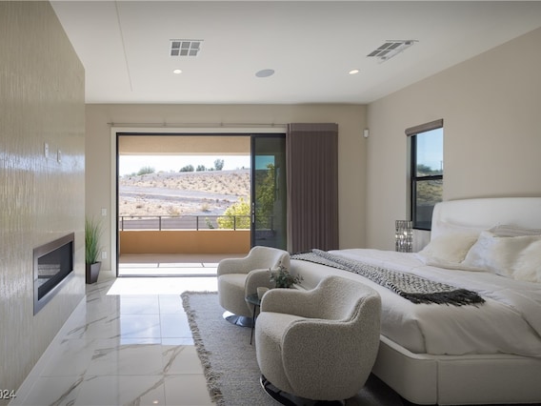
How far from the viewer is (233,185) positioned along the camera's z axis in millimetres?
13139

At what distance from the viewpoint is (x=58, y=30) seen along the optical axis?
11.4 ft

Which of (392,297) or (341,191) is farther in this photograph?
(341,191)

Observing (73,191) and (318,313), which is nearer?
(318,313)

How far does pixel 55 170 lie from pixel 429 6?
3.25 metres

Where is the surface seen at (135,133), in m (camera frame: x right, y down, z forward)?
(-2.16, -1.10, 6.70)

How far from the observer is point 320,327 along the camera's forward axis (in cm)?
229

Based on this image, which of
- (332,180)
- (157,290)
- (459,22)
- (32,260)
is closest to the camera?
(32,260)

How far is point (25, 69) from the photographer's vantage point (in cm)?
268

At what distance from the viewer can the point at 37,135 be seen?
2929mm

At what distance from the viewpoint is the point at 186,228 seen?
12.0 meters

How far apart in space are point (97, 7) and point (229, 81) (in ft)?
7.42

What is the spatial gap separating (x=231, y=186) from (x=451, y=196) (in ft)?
29.5

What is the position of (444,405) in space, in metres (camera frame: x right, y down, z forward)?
(0.94, 1.10, 2.29)

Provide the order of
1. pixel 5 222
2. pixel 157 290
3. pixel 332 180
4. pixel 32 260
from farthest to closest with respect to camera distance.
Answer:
pixel 332 180 → pixel 157 290 → pixel 32 260 → pixel 5 222

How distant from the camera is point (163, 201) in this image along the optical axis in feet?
43.0

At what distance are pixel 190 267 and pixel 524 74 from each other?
5.97 metres

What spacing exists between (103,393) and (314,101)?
16.9ft

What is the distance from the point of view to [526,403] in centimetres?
241

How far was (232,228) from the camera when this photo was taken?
11054 millimetres

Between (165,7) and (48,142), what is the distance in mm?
1375

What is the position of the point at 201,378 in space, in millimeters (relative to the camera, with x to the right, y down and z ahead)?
(-483, 1229, 2931)

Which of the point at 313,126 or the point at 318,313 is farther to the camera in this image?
the point at 313,126
